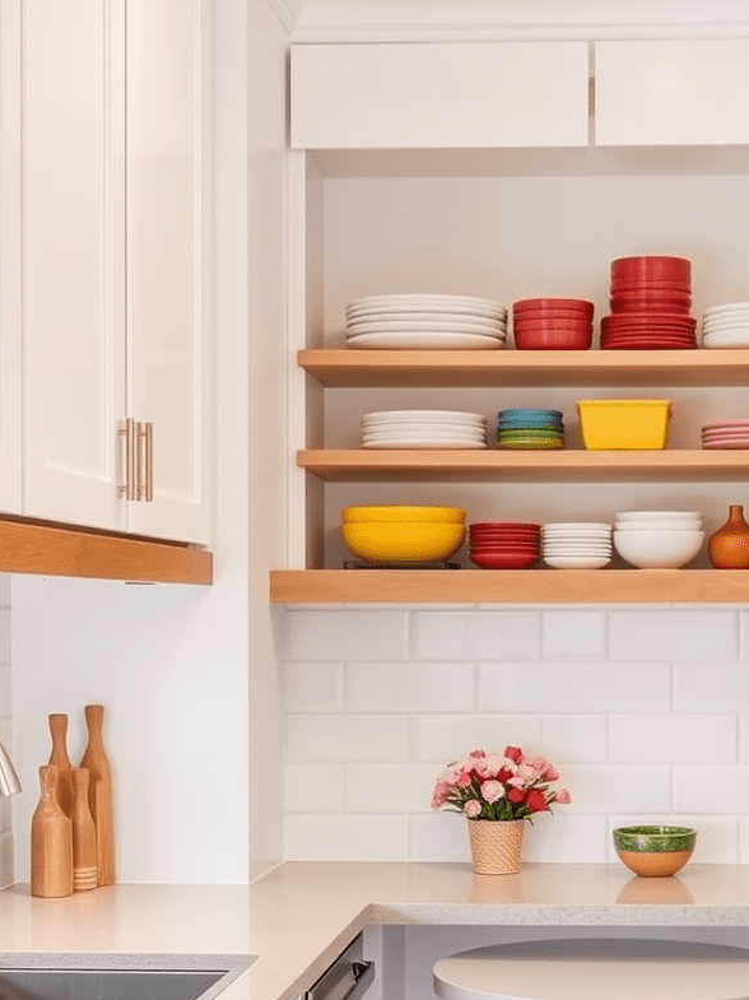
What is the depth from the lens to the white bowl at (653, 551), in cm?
350.2
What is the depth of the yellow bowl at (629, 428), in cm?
352.3
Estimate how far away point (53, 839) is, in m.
3.072
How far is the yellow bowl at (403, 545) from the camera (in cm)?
353.1
